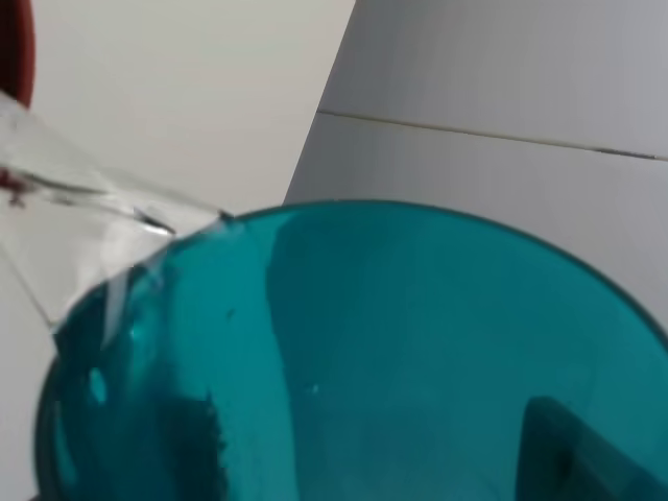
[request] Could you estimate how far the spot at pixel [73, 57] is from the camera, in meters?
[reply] 0.232 m
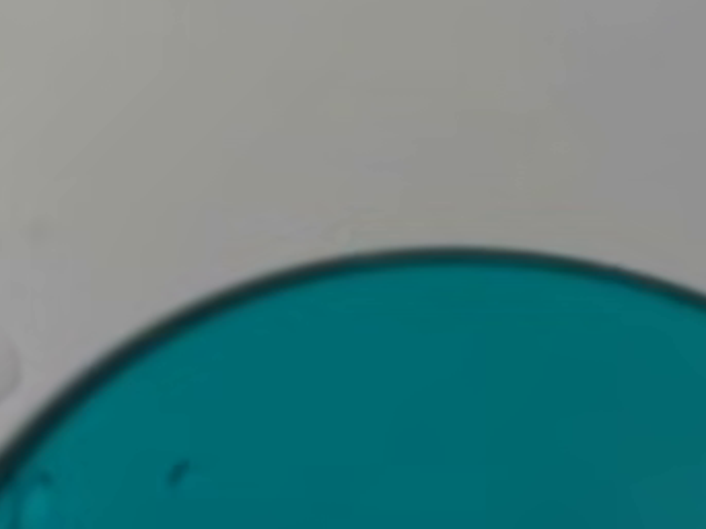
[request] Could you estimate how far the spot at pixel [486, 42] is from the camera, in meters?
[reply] 0.235 m
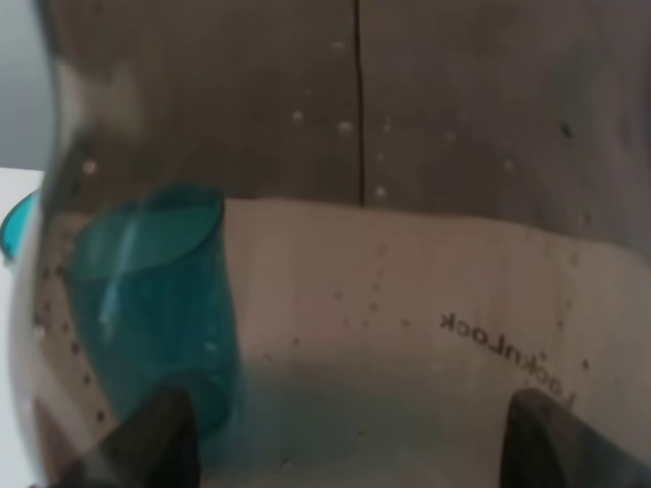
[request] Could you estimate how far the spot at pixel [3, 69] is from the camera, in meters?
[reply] 0.498 m
